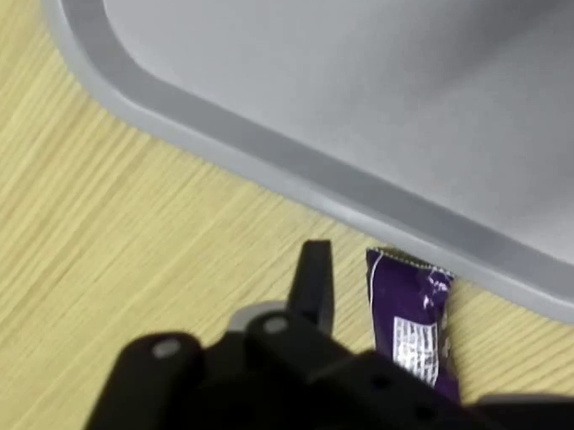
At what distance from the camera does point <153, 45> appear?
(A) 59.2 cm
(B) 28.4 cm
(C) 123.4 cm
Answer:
B
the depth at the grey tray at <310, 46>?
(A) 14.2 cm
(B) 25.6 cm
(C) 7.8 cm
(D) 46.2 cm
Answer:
B
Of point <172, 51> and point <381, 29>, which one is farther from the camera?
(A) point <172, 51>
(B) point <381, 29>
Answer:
A
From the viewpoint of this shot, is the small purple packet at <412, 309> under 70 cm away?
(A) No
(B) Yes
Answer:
B
